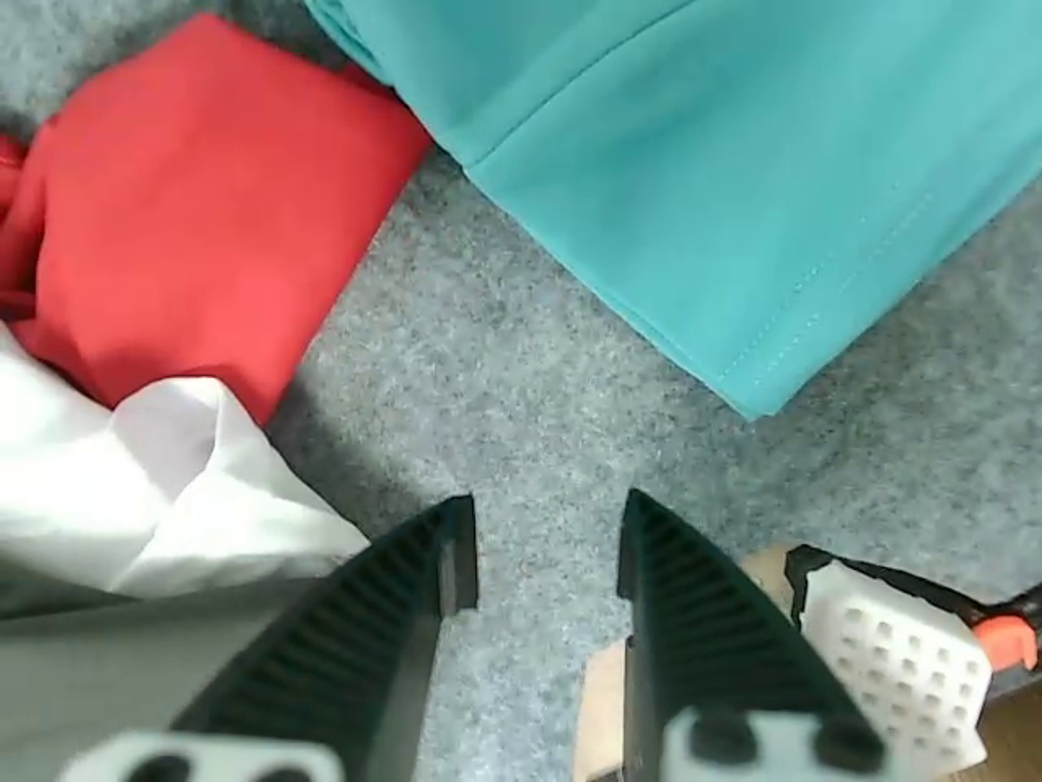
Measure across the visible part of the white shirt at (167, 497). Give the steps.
Real size ≈ 4.6 cm
Endpoints: (141, 598), (198, 379)
Size in pixels = √((198 − 141)² + (598 − 379)²) = 226 px
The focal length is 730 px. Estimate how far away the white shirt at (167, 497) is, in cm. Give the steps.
Depth = focal length × real size / size in pixels = 730 × 4.6 / 226 = 14.9 cm
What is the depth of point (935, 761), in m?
0.231
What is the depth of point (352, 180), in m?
0.153
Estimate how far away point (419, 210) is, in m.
0.171
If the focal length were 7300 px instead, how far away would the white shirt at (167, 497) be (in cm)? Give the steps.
Depth = focal length × real size / size in pixels = 7300 × 4.6 / 226 = 148.6 cm
